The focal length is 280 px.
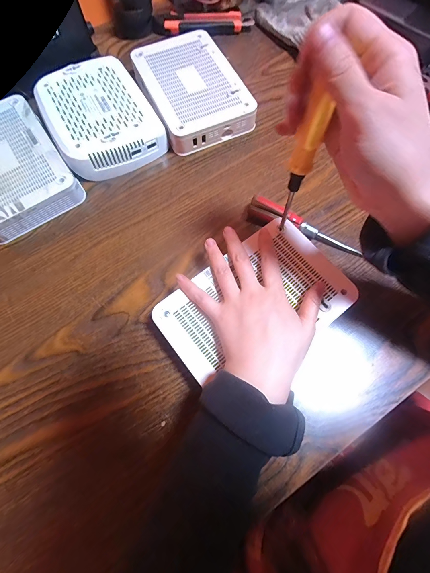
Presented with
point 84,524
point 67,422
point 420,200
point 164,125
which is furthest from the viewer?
point 164,125

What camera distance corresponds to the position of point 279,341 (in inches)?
9.06

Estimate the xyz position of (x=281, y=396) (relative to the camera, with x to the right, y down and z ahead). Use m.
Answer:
(0.050, 0.083, 0.211)

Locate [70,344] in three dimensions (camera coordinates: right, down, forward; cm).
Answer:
(-14.9, 6.0, 28.9)

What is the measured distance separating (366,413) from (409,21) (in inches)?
19.78

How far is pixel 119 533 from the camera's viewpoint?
231 millimetres

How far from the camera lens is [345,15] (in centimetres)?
15.2

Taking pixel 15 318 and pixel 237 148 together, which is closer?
pixel 15 318

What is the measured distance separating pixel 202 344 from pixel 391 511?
0.651 feet

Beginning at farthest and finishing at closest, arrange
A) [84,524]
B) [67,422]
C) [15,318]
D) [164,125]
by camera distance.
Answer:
[164,125]
[15,318]
[67,422]
[84,524]

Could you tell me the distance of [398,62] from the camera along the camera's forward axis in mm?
148

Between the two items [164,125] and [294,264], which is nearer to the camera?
[294,264]

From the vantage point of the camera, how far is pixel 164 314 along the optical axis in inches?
10.61

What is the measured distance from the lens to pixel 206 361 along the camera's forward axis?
25.7cm

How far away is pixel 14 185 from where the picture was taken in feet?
1.041

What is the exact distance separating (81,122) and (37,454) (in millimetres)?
364

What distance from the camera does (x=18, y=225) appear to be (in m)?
0.316

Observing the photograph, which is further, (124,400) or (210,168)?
(210,168)

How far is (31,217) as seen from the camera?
319 millimetres

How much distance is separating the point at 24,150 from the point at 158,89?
0.184 metres

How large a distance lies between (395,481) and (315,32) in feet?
1.094

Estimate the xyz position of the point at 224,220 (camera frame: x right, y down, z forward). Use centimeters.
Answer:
(1.1, -8.0, 33.9)

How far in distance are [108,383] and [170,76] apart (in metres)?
0.394
